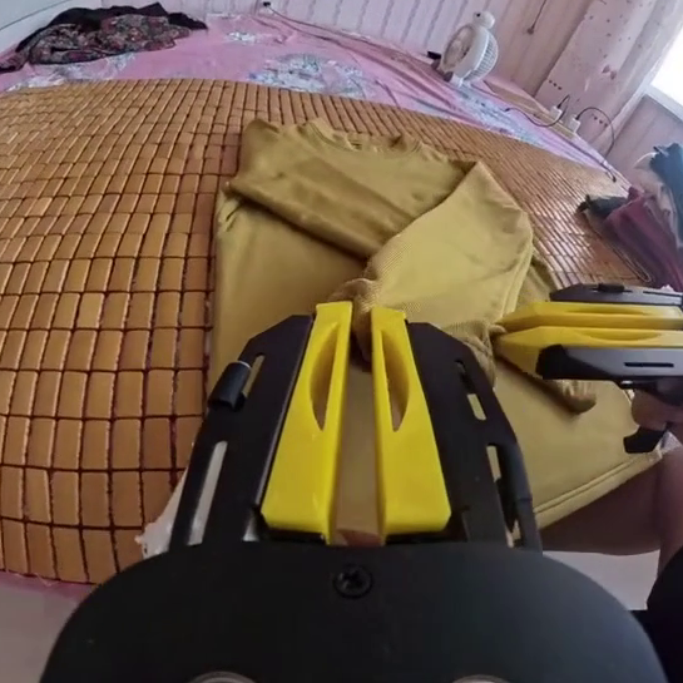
Tell me the distance from the viewpoint to the spot at (424, 461). In cm, please. The spot at (424, 461) sits 7 centimetres from the camera.
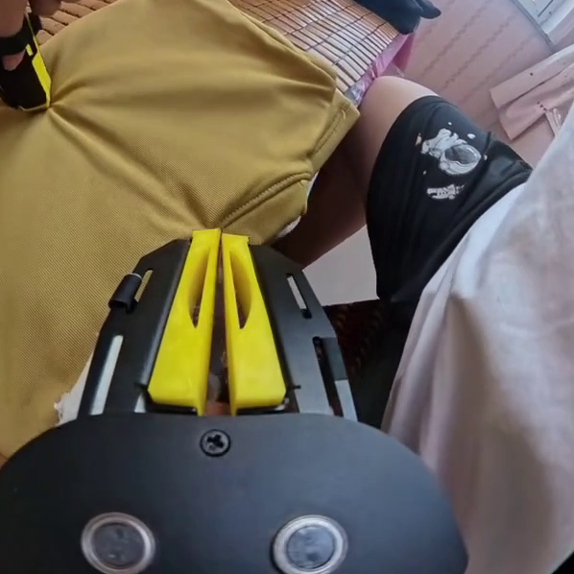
Tell me the distance from the viewpoint to the spot at (438, 207). In cm, please. The spot at (438, 207) sits 25 centimetres from the camera.
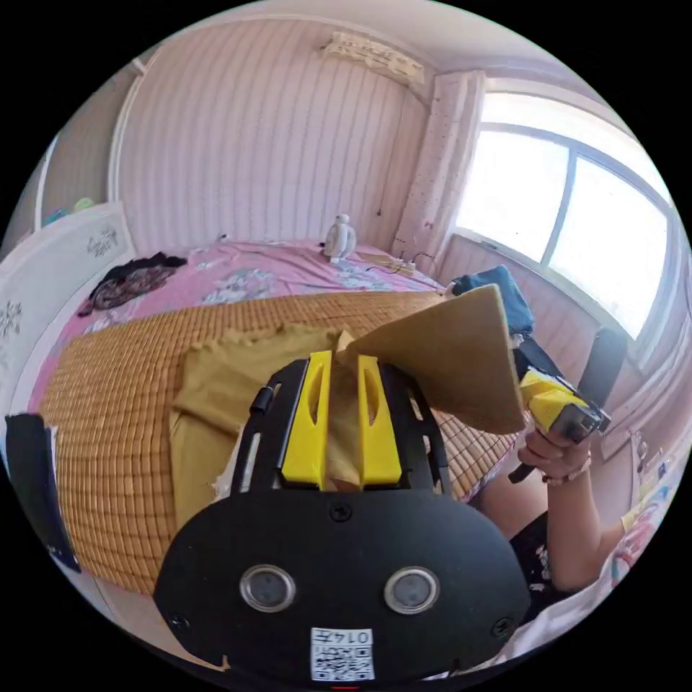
Tell me the distance from the viewpoint to the spot at (191, 403). In cm, please. The spot at (191, 403) sits 32 centimetres from the camera.
